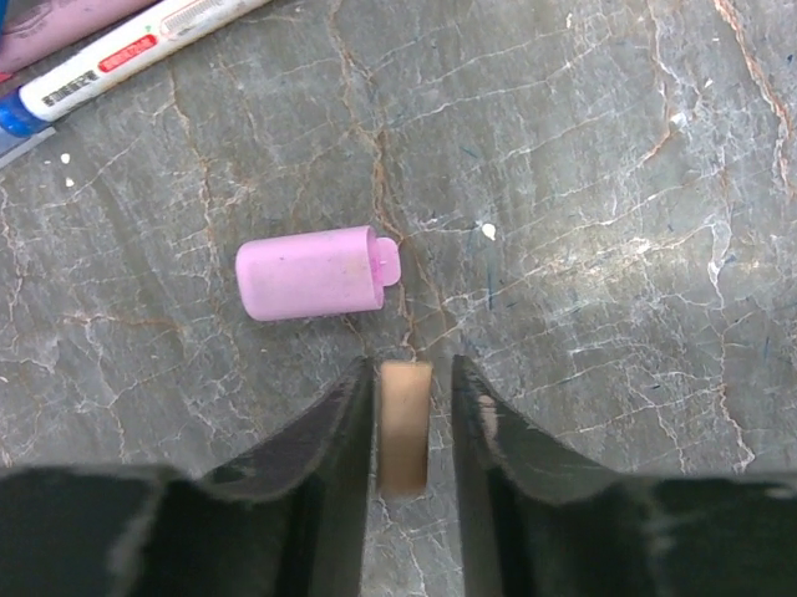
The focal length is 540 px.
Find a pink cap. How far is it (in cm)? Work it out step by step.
Pixel: (313, 274)
Endpoints: (238, 283), (400, 264)
Span in pixels = sqrt((400 - 238)^2 + (283 - 264)^2) = 163 px
True span: about 4.6 cm
Depth = focal length * true span / span in pixels = 540 * 4.6 / 163 = 15.2 cm
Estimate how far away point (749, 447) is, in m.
0.165
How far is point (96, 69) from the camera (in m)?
0.145
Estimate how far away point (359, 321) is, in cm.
16.8
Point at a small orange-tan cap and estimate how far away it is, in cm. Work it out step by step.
Pixel: (405, 425)
Endpoints: (404, 497), (406, 361)
Span in pixels = sqrt((406 - 404)^2 + (497 - 361)^2) = 136 px
True span: about 3.1 cm
Depth = focal length * true span / span in pixels = 540 * 3.1 / 136 = 12.3 cm
